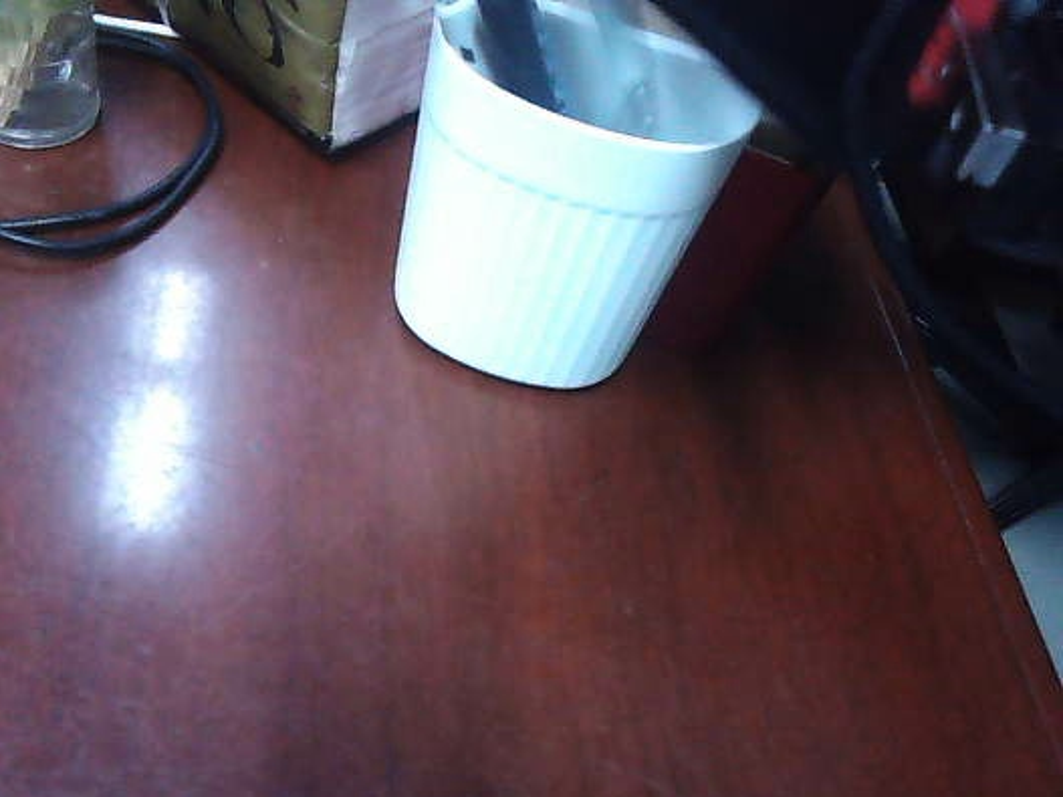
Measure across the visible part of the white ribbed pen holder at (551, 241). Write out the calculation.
Physical span ~ 8.4 cm
Edges: (410, 176), (695, 227)
Apparent span = sqrt((695 - 410)**2 + (227 - 176)**2) = 290 px
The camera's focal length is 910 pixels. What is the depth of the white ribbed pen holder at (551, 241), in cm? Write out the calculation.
Distance = focal length * physical span / apparent span = 910 * 8.4 / 290 = 26.4 cm
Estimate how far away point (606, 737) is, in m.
0.247
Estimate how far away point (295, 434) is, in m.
0.280
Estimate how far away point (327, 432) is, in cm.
28.2
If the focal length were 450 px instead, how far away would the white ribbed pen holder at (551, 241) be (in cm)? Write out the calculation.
Distance = focal length * physical span / apparent span = 450 * 8.4 / 290 = 13.0 cm
